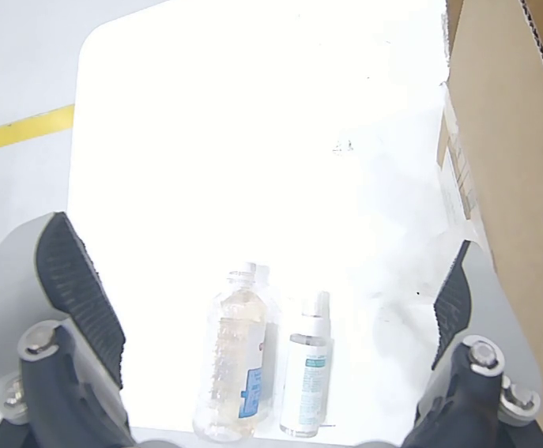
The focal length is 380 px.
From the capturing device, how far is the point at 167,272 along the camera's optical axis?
0.465 m

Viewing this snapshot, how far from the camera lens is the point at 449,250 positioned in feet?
1.176

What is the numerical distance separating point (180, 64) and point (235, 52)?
0.078 meters

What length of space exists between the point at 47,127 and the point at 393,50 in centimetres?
144.4

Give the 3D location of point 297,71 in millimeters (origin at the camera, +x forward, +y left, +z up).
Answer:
(424, -29, 172)

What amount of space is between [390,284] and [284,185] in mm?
151

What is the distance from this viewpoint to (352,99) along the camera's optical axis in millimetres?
399

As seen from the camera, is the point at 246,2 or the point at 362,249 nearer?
the point at 362,249

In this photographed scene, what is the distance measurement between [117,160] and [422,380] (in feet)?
1.475

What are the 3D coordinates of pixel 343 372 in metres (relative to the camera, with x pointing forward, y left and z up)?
(0.380, -0.073, -0.150)

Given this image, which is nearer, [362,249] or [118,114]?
[362,249]

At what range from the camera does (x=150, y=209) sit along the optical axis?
48.3 centimetres

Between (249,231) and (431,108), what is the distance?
0.749 ft

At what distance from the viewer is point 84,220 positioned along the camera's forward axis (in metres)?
0.517

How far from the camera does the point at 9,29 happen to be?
1.568 meters

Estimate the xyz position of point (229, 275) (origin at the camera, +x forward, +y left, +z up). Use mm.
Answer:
(406, 45, -55)

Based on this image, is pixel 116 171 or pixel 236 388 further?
pixel 116 171

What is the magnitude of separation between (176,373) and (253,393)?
11.6 cm

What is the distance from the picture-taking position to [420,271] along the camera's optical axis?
36.2cm

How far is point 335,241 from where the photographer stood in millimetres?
390

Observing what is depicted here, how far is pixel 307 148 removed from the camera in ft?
1.345
